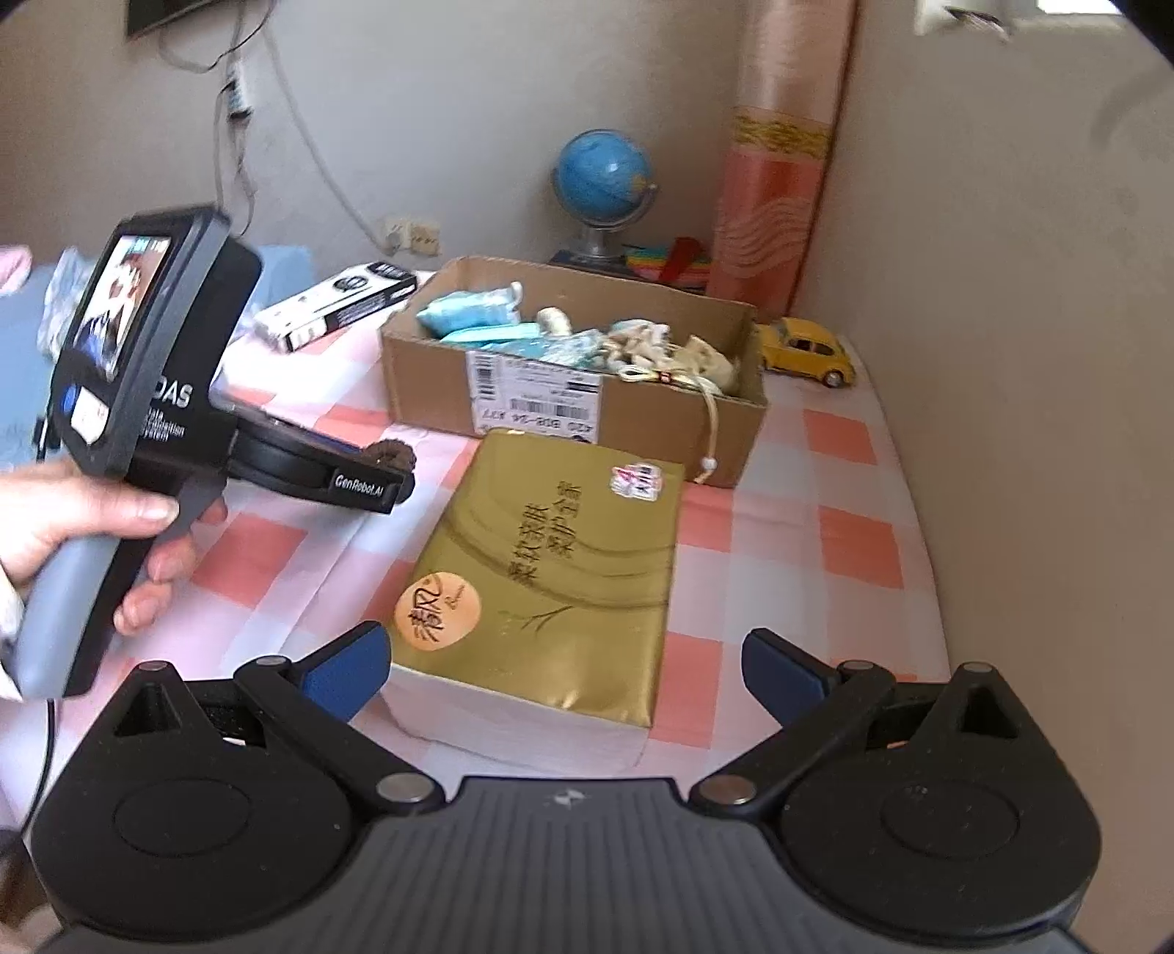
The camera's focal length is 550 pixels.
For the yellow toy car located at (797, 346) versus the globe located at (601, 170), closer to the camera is the yellow toy car.
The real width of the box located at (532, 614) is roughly 9.1 centimeters.
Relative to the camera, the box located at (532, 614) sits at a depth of 17.9 centimeters.
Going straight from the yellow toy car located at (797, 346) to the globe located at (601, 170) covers 73.1 centimeters.
